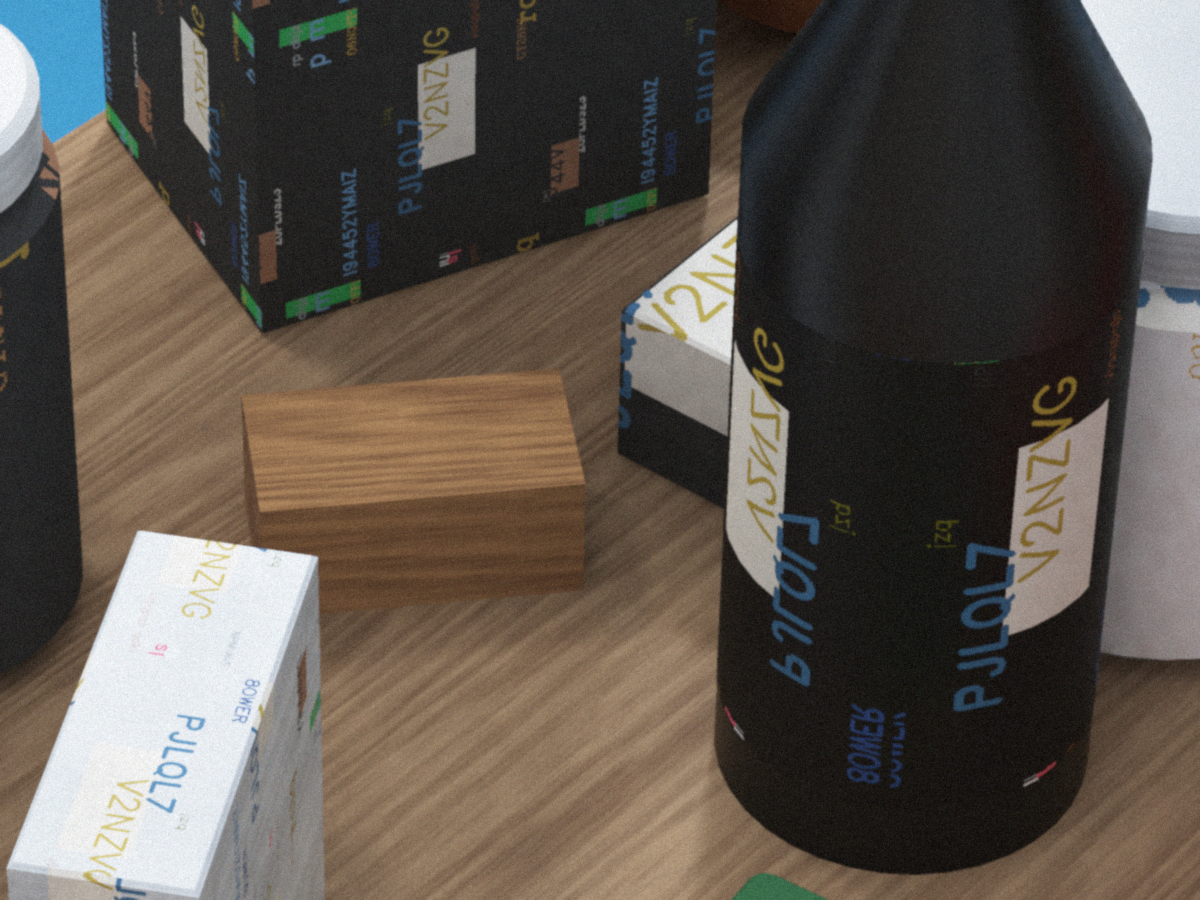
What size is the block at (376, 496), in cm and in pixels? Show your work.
Actual span ≈ 5.9 cm
Opposite edges: (246, 507), (583, 479)
Span in the image = √((583 - 246)² + (507 - 479)²) = 338 px
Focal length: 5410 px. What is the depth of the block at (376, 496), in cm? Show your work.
Distance from the camera = focal length × actual span / span in the image = 5410 × 5.9 / 338 = 94.4 cm
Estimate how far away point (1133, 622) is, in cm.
92.5
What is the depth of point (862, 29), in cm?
81.1
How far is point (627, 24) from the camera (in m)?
0.996
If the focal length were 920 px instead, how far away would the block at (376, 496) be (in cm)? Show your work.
Distance from the camera = focal length × actual span / span in the image = 920 × 5.9 / 338 = 16.1 cm
